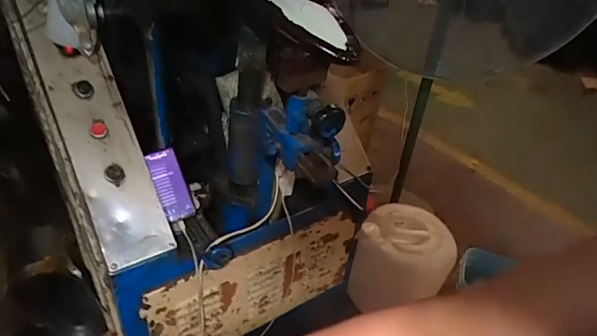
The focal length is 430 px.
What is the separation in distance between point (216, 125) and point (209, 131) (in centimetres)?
3.0

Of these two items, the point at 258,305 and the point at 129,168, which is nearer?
the point at 129,168

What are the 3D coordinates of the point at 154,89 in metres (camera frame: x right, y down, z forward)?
(-0.279, -0.152, 0.825)

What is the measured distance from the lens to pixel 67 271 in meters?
1.011

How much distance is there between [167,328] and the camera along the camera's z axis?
91.6 cm

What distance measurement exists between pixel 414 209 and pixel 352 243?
1.025 ft

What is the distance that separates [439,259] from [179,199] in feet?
2.855

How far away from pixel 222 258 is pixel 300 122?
33.9cm

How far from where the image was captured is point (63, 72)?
0.829 meters

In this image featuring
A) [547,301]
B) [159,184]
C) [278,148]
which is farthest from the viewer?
[159,184]

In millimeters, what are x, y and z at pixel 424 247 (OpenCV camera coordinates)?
(395, 250, 1333)

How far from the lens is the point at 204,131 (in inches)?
41.69

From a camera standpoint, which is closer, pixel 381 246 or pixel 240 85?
pixel 240 85

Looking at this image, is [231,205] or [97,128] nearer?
[97,128]

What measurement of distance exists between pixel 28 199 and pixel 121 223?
86.5cm

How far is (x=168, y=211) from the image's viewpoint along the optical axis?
2.959 feet

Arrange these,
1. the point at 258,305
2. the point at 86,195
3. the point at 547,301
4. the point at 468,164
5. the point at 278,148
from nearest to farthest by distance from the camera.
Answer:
the point at 547,301 < the point at 278,148 < the point at 86,195 < the point at 258,305 < the point at 468,164

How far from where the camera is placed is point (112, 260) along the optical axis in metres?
0.774

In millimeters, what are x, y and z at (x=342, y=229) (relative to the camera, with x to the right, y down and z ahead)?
(115, 162, 1116)

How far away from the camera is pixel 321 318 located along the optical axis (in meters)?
1.449

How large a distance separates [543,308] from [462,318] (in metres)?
0.057

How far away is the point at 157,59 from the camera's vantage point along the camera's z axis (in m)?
0.766

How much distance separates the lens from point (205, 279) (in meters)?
0.897
